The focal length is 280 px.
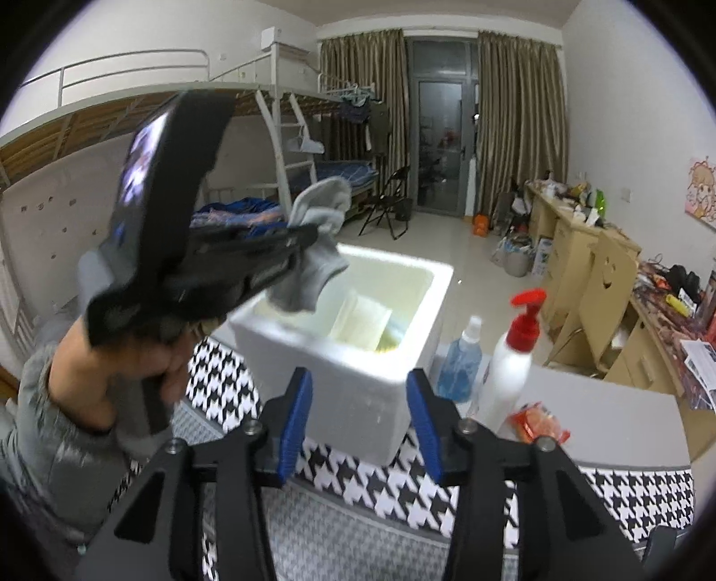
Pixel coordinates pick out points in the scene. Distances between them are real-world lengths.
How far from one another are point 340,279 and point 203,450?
0.289 meters

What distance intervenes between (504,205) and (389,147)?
5.382 feet

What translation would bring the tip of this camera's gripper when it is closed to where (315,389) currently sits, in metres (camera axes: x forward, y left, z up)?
(0.087, 0.037, -0.033)

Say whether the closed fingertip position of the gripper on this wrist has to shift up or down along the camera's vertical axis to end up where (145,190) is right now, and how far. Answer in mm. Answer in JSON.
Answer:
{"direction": "up", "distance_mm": 78}

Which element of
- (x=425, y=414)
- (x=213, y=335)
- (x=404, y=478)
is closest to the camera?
(x=425, y=414)

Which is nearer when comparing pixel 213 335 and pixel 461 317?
pixel 213 335

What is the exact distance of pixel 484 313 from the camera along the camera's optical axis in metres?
1.710

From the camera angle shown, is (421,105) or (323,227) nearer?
(323,227)

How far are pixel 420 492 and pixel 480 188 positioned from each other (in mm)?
3485

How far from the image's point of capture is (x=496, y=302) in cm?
180.7

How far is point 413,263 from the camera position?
30.1 centimetres

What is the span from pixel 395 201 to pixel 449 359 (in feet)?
9.460

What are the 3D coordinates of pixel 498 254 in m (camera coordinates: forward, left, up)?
(2.233, -1.265, 0.451)

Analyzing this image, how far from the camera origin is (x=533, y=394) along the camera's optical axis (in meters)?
0.320

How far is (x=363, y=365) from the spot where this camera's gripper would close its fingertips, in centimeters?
4.9

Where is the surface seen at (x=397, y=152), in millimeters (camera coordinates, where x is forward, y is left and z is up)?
(3168, -508, 1995)

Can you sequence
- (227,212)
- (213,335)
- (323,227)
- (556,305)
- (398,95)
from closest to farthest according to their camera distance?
(323,227)
(213,335)
(556,305)
(227,212)
(398,95)

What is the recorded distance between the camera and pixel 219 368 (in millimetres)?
382

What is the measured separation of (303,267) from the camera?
207mm

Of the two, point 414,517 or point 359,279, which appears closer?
point 414,517

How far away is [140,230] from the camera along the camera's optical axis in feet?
0.243

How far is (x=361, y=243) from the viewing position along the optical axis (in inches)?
106.11

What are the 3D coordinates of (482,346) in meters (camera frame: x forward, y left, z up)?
(1.463, -0.717, -0.242)

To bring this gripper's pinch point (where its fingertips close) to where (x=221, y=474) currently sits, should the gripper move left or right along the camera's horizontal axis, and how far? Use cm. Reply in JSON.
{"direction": "left", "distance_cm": 3.9}

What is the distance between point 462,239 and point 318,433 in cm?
291.2

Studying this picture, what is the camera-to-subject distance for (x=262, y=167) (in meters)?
2.672

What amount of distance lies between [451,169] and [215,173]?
2.838 meters
